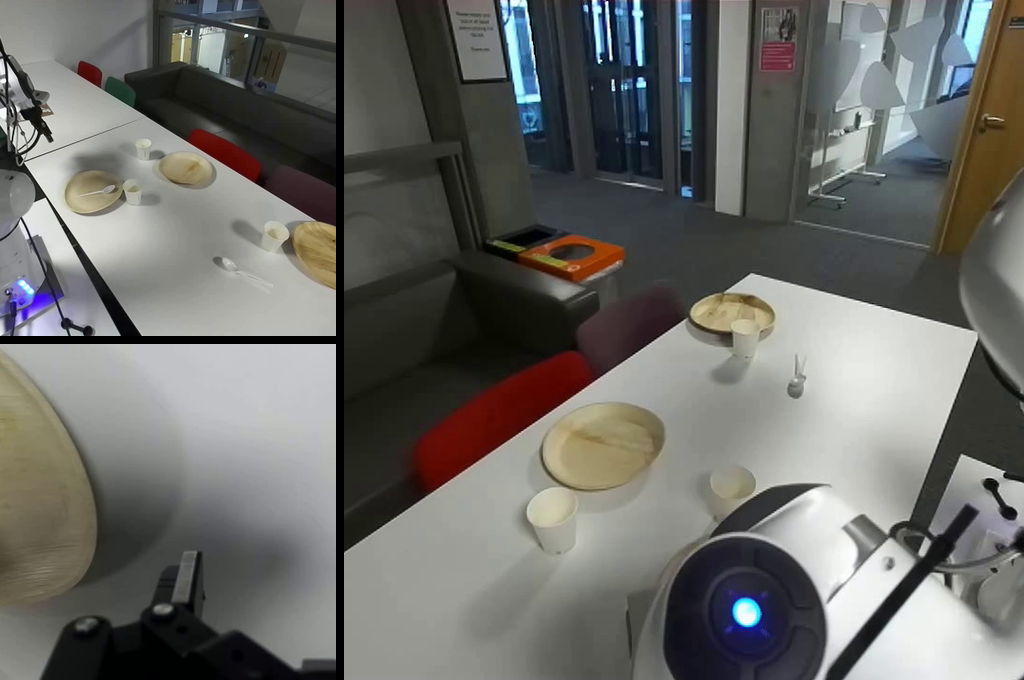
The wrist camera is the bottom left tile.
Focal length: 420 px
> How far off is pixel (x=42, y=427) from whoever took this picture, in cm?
33.6
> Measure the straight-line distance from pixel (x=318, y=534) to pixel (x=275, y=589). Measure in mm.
70
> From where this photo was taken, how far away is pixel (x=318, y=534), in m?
0.345
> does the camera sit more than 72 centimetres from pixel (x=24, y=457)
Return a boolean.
false
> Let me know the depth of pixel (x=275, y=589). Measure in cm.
38.1
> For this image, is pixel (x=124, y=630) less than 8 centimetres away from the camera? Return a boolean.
false
